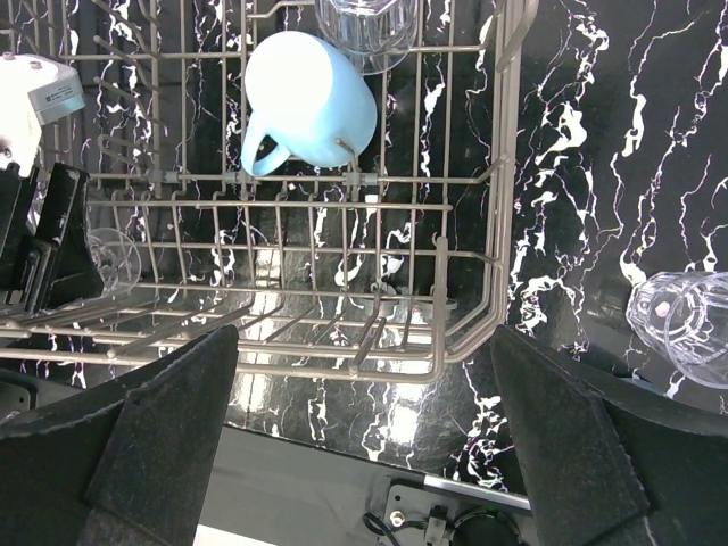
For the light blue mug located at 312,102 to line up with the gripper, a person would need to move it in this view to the right.
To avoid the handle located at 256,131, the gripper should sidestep right.
